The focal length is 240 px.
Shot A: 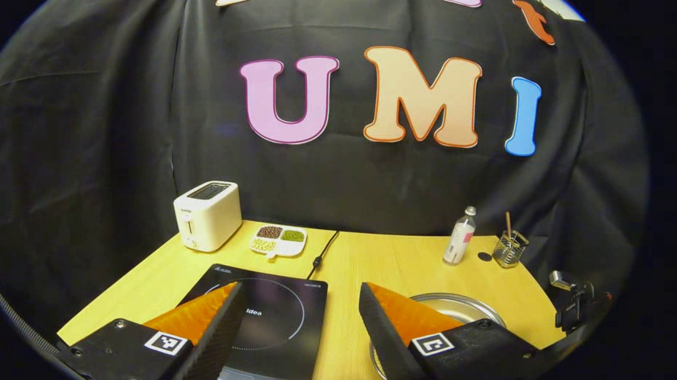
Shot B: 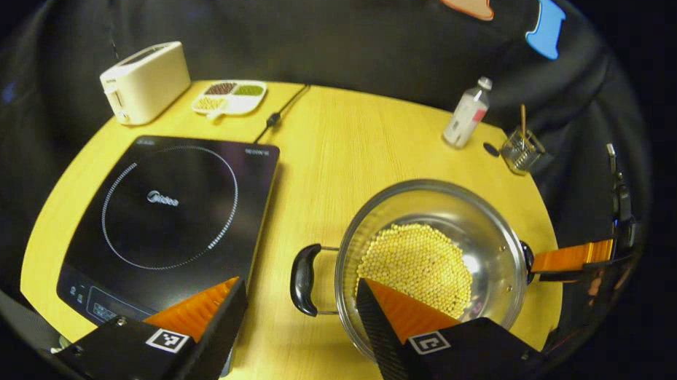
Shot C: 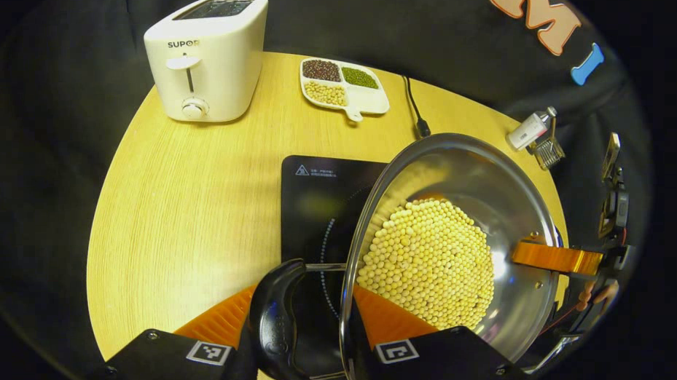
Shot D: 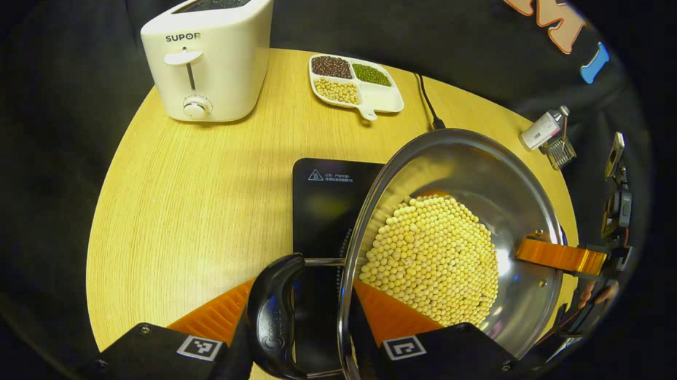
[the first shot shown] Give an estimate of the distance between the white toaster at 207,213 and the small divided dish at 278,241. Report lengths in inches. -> 8.8
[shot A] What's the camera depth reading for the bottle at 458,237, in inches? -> 21.7
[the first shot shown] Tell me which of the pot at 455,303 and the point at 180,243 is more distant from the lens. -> point at 180,243
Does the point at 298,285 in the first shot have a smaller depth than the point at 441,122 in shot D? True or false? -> false
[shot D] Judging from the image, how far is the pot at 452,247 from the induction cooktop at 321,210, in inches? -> 5.4
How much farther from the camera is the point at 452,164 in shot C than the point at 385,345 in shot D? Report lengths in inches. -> 4.7
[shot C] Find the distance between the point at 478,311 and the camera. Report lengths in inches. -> 7.2
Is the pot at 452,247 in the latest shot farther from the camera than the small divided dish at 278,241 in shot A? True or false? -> false
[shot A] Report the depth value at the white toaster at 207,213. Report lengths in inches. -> 19.8
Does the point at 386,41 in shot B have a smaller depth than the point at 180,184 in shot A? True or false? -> true
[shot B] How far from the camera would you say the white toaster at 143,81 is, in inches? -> 11.2
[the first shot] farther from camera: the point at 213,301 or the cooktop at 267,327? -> cooktop at 267,327
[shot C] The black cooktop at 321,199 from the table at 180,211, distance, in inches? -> 6.1
